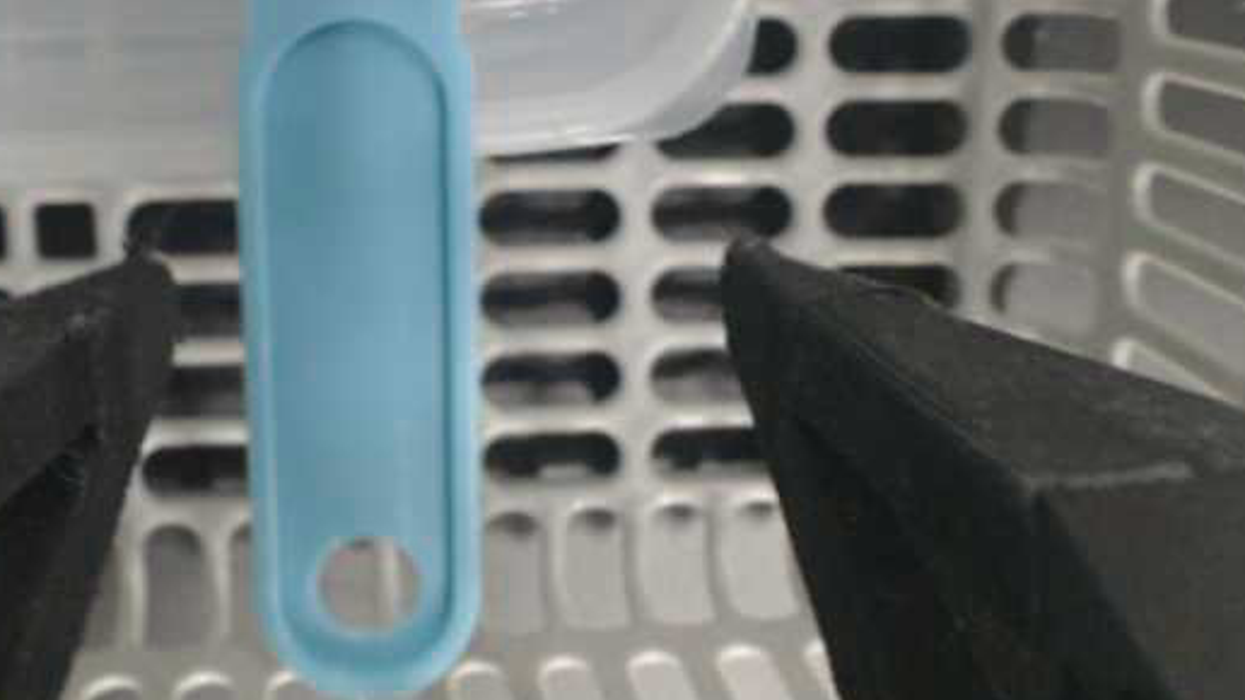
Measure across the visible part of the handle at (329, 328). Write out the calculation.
Physical span ≈ 2.5 cm
Opposite edges: (246, 330), (470, 327)
Apparent span = √((470 − 246)² + (330 − 327)²) = 224 px
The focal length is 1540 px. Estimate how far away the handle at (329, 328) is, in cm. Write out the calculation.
Distance from the camera = focal length × physical span / apparent span = 1540 × 2.5 / 224 = 17.2 cm
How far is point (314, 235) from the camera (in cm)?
16.7
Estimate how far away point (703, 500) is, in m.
0.27
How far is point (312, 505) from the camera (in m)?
0.17
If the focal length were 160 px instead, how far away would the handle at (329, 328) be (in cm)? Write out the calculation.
Distance from the camera = focal length × physical span / apparent span = 160 × 2.5 / 224 = 1.8 cm
